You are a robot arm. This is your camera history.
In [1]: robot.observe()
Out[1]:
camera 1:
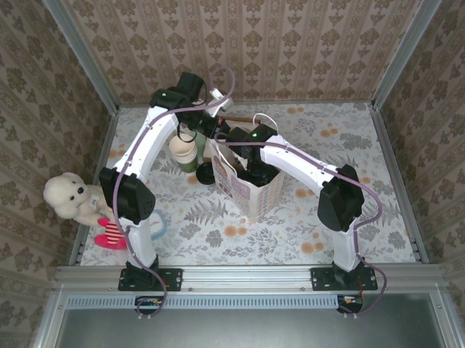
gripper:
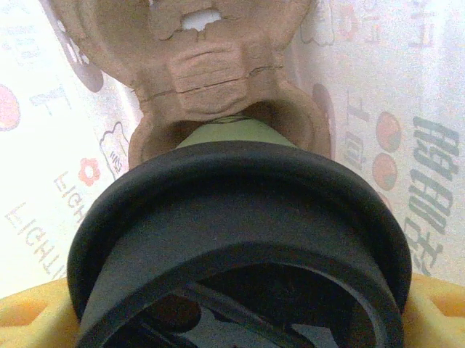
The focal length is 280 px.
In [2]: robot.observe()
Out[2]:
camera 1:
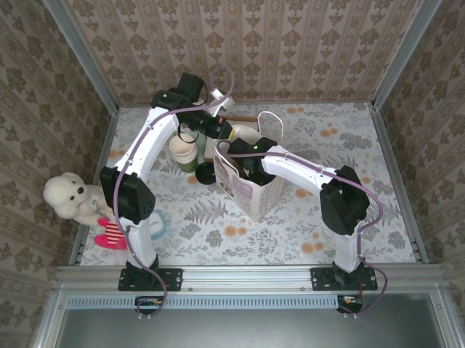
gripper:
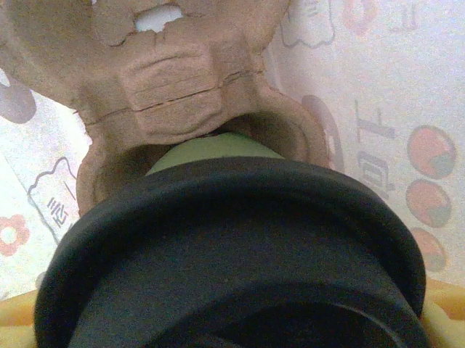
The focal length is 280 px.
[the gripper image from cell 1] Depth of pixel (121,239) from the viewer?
approx. 7 centimetres

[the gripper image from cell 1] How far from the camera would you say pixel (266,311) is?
approx. 8 centimetres

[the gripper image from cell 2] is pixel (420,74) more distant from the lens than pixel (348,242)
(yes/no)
yes

